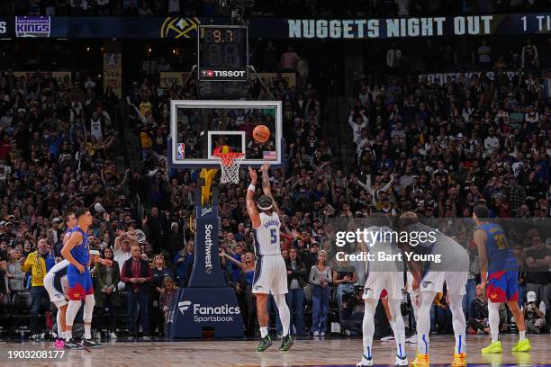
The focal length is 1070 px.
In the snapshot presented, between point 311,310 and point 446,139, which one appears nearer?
point 311,310

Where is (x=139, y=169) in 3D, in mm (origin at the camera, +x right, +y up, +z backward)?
(-3762, 385, -29422)

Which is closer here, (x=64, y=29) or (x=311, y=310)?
(x=311, y=310)

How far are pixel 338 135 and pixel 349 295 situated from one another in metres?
11.3

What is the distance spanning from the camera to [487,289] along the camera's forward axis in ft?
53.0

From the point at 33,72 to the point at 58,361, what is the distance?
735 inches

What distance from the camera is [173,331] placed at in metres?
19.2

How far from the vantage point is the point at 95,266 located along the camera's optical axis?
801 inches

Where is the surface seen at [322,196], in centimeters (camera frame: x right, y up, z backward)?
(115, -32, -2598)

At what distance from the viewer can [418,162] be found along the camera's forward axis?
90.2 feet

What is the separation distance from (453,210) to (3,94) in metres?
12.9

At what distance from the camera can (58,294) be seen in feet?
56.6

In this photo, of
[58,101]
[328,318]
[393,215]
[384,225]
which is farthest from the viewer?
[58,101]

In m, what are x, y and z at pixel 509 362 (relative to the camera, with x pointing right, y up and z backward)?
(3.17, -2.43, -14.46)

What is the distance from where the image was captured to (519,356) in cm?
1546

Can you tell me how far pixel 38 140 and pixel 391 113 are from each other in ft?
31.9

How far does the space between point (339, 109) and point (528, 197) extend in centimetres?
803

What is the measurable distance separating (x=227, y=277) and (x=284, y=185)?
599 cm

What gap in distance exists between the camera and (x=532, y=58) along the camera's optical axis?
106 ft

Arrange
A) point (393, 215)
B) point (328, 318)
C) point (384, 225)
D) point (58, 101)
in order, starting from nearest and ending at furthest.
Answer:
point (384, 225)
point (328, 318)
point (393, 215)
point (58, 101)

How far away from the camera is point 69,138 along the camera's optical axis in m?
27.6

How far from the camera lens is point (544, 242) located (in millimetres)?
21859

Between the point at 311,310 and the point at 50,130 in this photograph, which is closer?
the point at 311,310
